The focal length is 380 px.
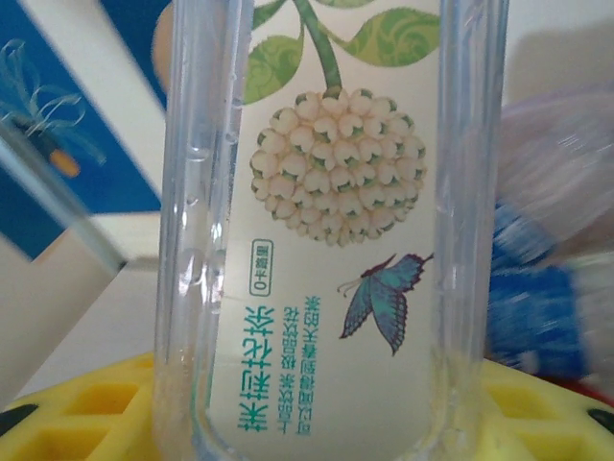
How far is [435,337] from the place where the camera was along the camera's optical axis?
62 millimetres

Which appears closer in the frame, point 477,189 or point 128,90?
point 477,189

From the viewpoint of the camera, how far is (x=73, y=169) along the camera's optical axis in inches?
28.89

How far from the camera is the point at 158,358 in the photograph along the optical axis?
0.213 ft

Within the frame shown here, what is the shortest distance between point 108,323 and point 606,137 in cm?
81.3

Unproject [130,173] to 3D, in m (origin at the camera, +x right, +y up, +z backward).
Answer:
(-0.316, 0.104, -0.681)

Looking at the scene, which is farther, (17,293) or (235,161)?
(17,293)

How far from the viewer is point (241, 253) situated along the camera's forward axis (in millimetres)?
61

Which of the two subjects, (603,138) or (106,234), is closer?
(603,138)

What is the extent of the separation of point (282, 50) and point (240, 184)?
23mm

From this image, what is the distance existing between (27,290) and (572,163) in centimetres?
91.7

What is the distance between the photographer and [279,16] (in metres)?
0.06

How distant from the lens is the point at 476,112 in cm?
6.4

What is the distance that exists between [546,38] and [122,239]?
854 millimetres

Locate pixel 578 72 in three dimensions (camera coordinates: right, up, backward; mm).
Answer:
(253, 146, -345)

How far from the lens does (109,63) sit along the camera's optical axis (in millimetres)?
520

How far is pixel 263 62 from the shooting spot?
0.06m
